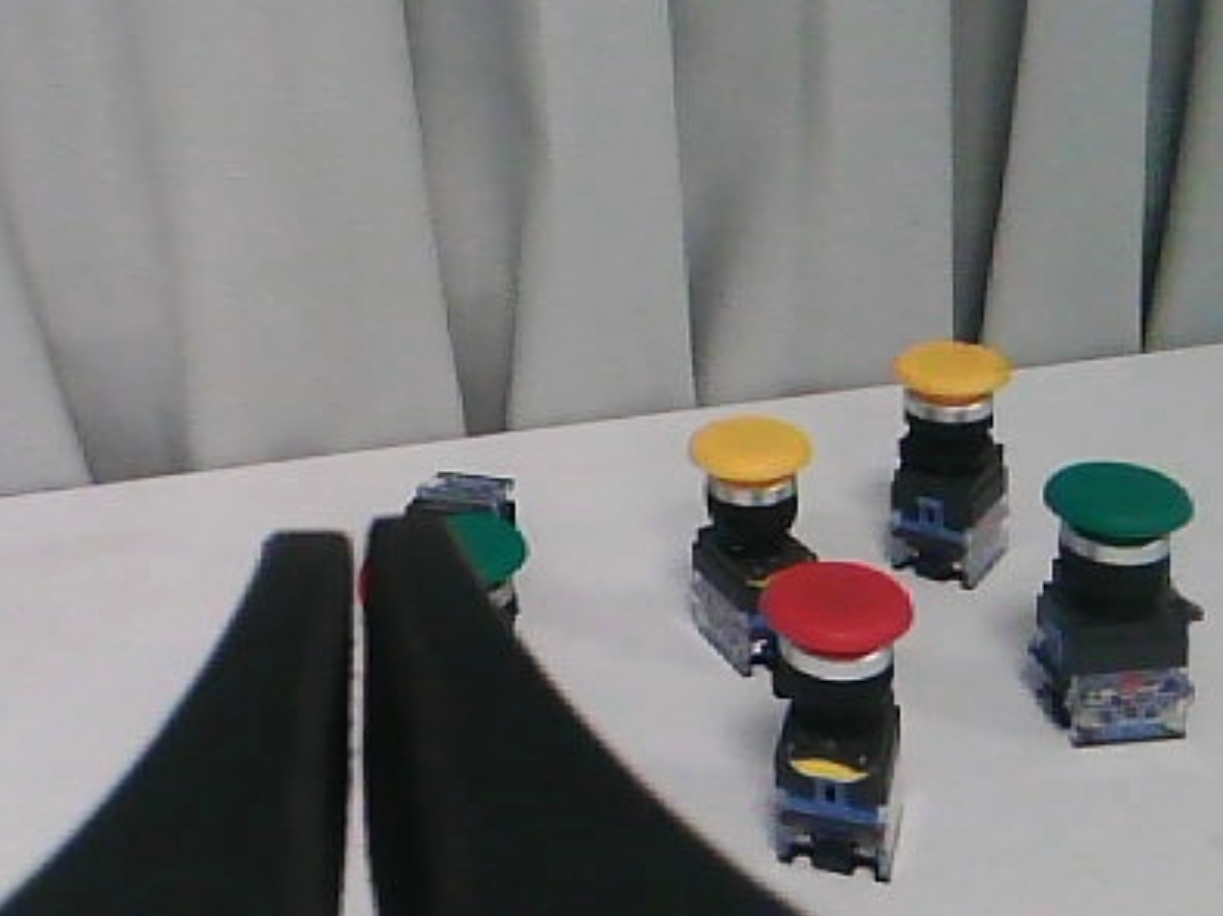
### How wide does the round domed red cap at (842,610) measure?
3.8 cm

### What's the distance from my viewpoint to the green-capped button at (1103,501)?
43.7 cm

